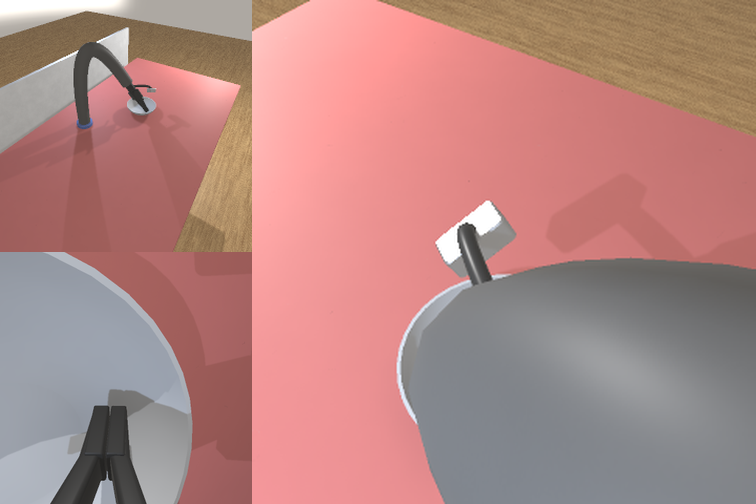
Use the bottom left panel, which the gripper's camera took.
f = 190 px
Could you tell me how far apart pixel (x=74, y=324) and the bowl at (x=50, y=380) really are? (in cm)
That's roughly 3.4 cm.
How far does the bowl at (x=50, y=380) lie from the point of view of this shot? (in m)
About 0.105 m from the camera.
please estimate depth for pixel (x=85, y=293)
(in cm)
About 7.9 cm.
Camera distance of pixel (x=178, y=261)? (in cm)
Somewhere near 13.4 cm.
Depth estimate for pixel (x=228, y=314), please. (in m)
Close to 0.164 m.
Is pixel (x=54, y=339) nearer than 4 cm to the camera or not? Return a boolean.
false
